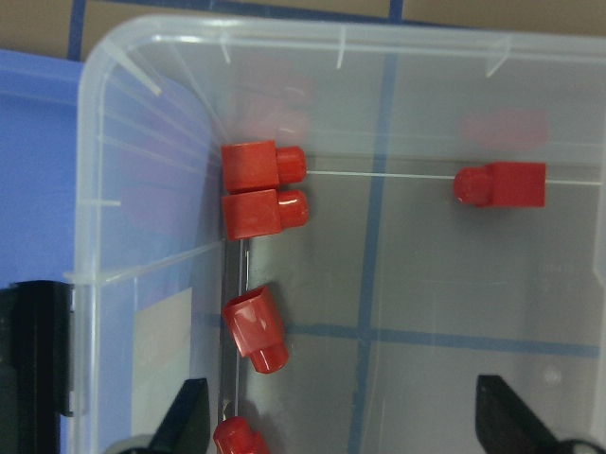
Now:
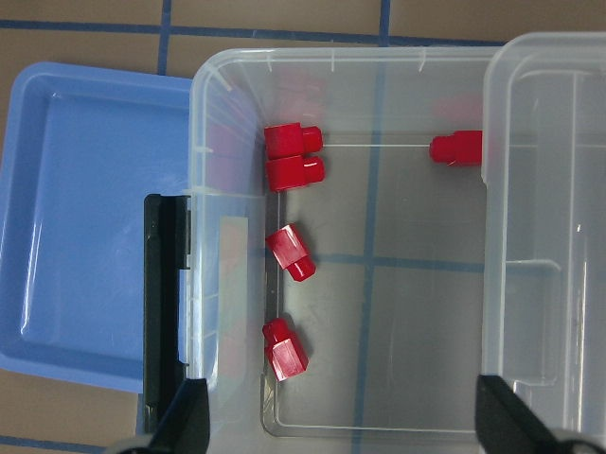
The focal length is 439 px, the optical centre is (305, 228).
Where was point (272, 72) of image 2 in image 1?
[230, 64]
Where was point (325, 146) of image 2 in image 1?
[309, 173]
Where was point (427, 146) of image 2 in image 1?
[450, 178]
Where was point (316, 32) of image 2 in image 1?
[300, 11]
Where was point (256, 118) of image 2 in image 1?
[208, 132]
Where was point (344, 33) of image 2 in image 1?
[338, 14]
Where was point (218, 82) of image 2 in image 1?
[130, 78]
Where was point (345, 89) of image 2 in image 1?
[351, 98]
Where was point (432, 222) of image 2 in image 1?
[453, 283]
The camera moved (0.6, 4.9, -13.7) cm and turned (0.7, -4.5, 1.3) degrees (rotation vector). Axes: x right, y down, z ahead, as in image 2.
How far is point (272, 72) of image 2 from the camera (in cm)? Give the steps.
Match in image 1: (230, 64)
Lens distortion: small
Without the rotation = (230, 64) rotated by (-0.7, 4.5, -1.3) degrees = (262, 73)
Parallax in x = 262 - 272 = -10 px
Pixels from centre = 262 - 305 = -43 px
Depth = (focal length * move right - pixels from centre * move ahead) / parallax = (439 * 0.6 - (-43) * (-13.7)) / (-10) = (263.4 - 589.1) / (-10) = -325.7 / (-10) = 32.6 cm
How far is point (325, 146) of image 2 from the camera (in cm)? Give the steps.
Match in image 1: (309, 173)
Lens distortion: small
Without the rotation = (309, 173) rotated by (-0.7, 4.5, -1.3) degrees = (342, 178)
Parallax in y = 178 - 146 = 32 px
Pixels from centre = 178 - 228 = -50 px
Depth = (focal length * move down - pixels from centre * move ahead) / parallax = (439 * 4.9 - (-50) * (-13.7)) / 32 = (2151.1 - 685) / 32 = 1466.1 / 32 = 45.8 cm
